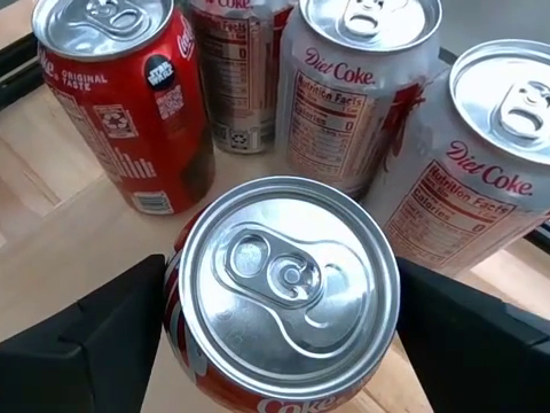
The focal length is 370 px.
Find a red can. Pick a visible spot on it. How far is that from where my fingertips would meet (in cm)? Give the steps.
Where the fingertips would meet: pixel (286, 269), depth ≈ 10.9 cm
Red can: pixel (276, 291), depth ≈ 8.7 cm
Forward = object depth - fingertip depth = 8.7 - 10.9 = -2.2 cm
Right of the fingertips ≈ -0.4 cm
Down from the fingertips ≈ 0.2 cm
Straight-line distance = sqrt(forward^2 + right^2 + down^2) = sqrt((-2.2)^2 + (-0.4)^2 + 0.2^2) = 2.2 cm
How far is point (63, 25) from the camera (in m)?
0.141
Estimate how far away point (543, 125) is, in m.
0.115
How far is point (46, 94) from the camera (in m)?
0.484
